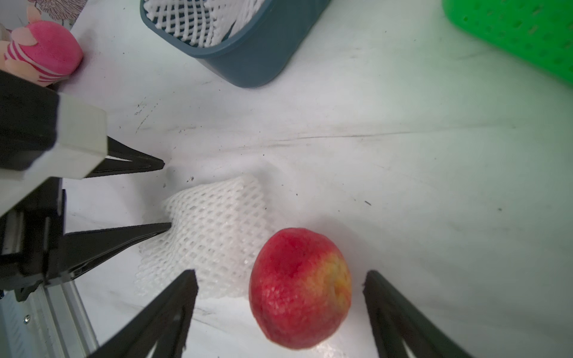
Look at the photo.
> my fingertips and the blue bin at [254, 58]: how far apart? Use inches. Roughly is fine.
~6 inches
> how much distance between gripper fingers and the green basket at [511, 34]
Use inches. Roughly is fine.
~7 inches
> Let me know the depth of the apple at [299, 288]. Use inches. Roughly is fine.
~4 inches
